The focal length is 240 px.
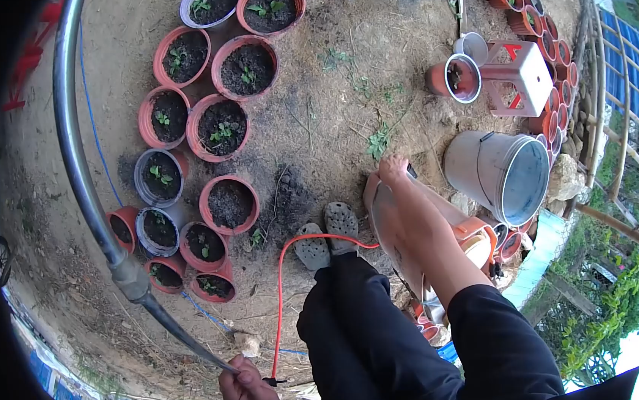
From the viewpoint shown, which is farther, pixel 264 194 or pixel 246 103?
pixel 264 194

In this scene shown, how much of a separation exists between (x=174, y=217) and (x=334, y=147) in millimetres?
565

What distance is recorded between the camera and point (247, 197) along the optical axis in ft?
2.25

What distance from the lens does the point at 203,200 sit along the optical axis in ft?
1.98

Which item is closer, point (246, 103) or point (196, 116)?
point (196, 116)

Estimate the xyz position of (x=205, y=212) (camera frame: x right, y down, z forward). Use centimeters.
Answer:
(-33.1, 3.7, 61.9)

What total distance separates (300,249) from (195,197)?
0.42 metres

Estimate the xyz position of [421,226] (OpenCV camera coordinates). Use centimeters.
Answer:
(17.6, 4.7, 37.7)

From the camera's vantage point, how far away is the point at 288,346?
112.5cm

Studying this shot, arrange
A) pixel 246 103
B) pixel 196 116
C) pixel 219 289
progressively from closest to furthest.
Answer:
pixel 196 116 < pixel 246 103 < pixel 219 289

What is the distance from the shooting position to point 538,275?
3.889 feet

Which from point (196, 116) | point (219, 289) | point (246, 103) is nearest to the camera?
point (196, 116)

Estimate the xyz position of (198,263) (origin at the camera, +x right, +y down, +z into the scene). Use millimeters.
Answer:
(-391, 200, 660)

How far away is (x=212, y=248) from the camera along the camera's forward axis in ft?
2.24

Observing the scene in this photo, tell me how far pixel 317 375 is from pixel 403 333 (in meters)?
0.19

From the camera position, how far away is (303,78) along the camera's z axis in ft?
2.13

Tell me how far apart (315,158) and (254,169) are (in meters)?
0.20

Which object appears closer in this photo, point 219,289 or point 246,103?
point 246,103

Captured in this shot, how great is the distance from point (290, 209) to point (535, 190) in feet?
3.02

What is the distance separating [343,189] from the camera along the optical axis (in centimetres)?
81.5

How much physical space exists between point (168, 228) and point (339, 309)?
0.57 m

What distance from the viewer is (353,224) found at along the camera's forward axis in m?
0.82

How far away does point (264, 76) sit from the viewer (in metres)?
0.54
